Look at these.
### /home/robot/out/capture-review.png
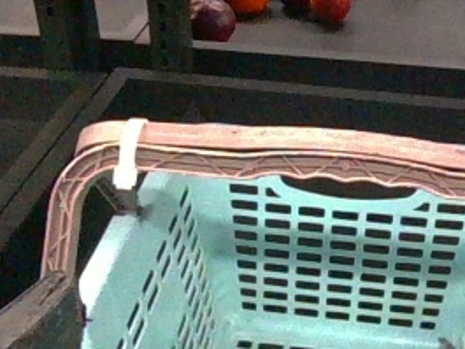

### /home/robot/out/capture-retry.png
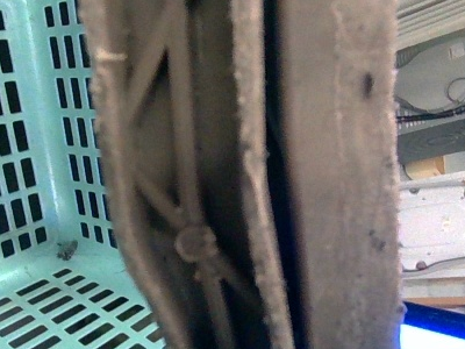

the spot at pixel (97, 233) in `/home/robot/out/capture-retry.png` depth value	19.1 cm
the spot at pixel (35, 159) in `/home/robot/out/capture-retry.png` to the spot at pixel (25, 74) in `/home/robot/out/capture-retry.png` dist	3.3 cm
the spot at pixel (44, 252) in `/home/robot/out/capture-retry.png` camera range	19.3 cm
